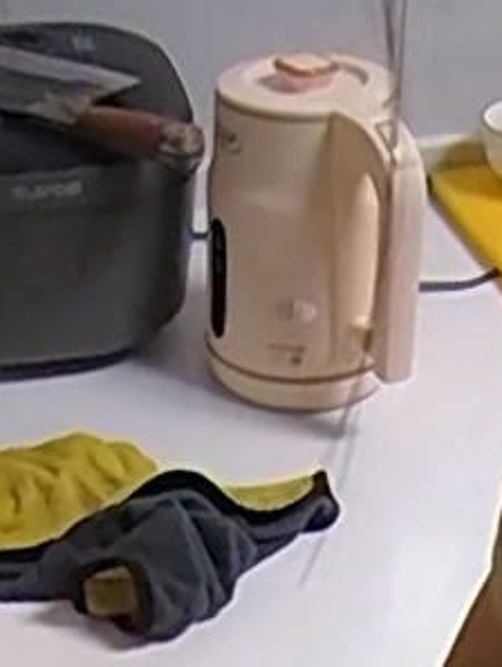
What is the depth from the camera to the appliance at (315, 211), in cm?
101.4
